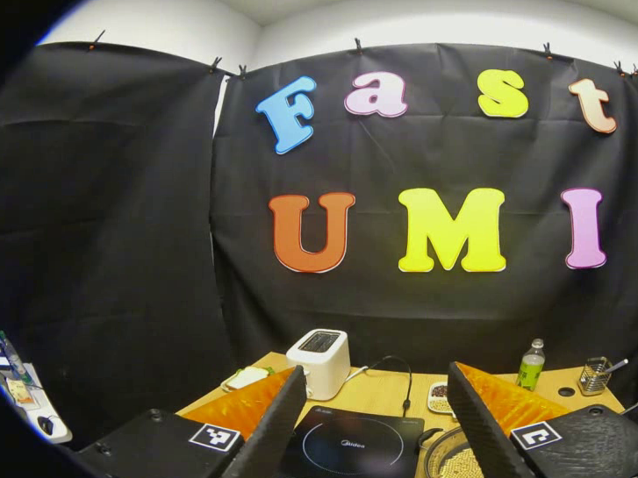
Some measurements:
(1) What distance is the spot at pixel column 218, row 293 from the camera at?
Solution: approx. 106.2cm
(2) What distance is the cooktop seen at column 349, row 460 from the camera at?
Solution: approx. 35.0cm
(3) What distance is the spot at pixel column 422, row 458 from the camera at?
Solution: approx. 33.6cm
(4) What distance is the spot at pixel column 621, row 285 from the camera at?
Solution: approx. 46.9cm
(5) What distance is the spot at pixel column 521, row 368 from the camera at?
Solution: approx. 45.9cm
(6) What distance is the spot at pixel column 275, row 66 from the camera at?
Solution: approx. 106.5cm
